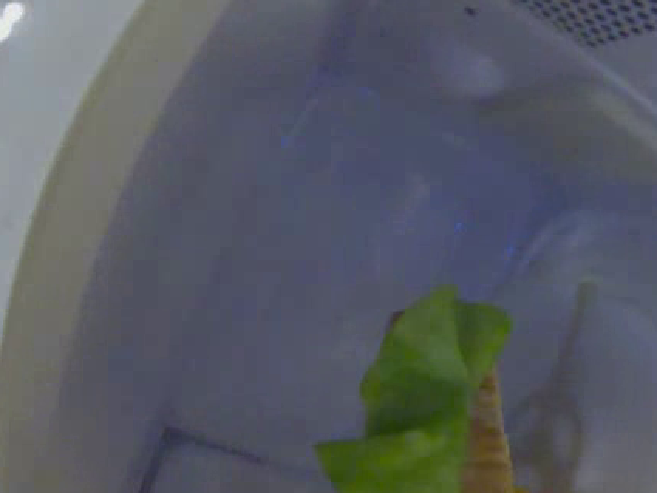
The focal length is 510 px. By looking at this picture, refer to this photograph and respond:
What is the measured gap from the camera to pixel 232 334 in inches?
10.32

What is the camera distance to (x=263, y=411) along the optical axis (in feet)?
0.87

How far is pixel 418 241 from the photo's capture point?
27.0 cm

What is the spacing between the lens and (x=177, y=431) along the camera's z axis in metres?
0.26

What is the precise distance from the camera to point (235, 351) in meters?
0.26

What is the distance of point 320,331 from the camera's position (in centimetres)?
26.9

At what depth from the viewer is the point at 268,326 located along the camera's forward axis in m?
0.27

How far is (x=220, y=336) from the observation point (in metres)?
0.26
